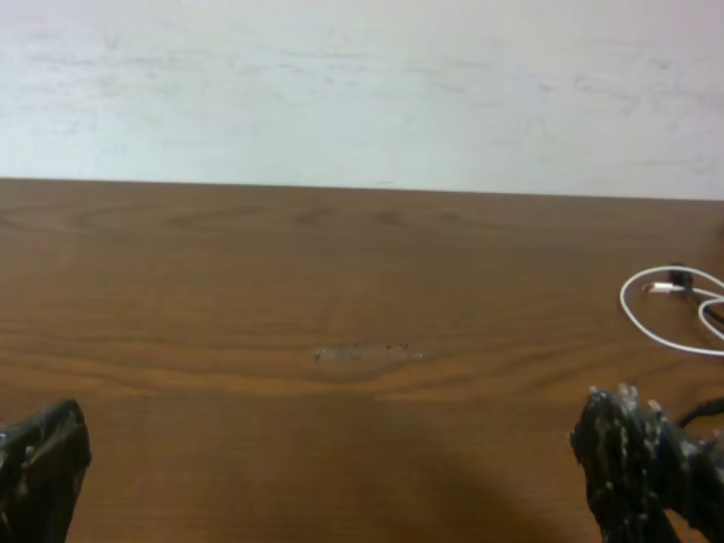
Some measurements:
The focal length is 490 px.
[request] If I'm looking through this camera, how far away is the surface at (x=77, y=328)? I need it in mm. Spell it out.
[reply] Three hundred fifty-seven millimetres
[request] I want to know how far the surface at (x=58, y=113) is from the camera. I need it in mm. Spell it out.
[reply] Five hundred thirty-five millimetres
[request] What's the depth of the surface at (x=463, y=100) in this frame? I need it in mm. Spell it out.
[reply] Five hundred seventy-five millimetres
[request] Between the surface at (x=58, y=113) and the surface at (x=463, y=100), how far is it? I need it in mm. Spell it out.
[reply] Four hundred seventy millimetres
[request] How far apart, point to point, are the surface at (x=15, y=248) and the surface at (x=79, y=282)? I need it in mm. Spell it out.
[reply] One hundred millimetres
